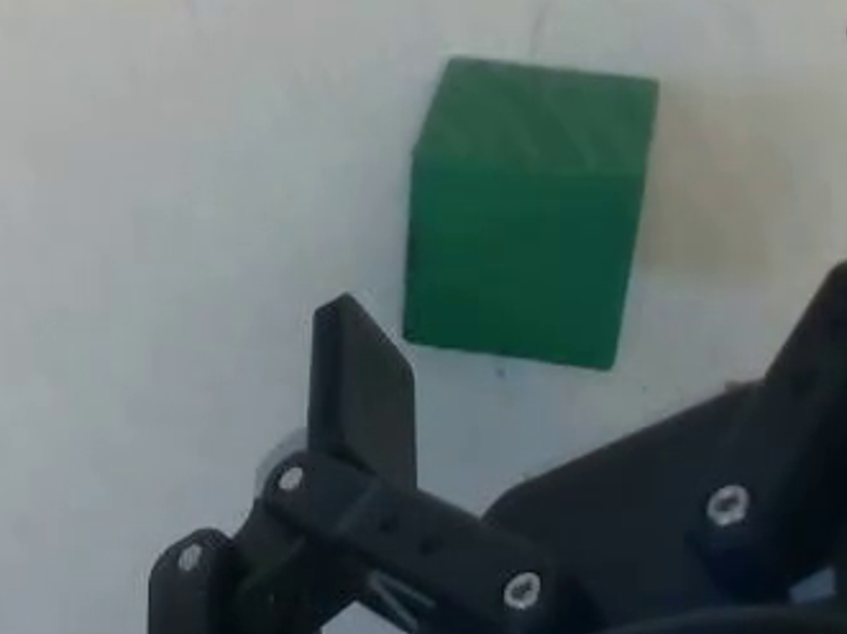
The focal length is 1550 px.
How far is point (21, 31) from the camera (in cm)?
38.0
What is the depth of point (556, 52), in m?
0.356
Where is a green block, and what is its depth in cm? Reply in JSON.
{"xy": [528, 216], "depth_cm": 32.6}
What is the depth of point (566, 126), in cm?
33.3
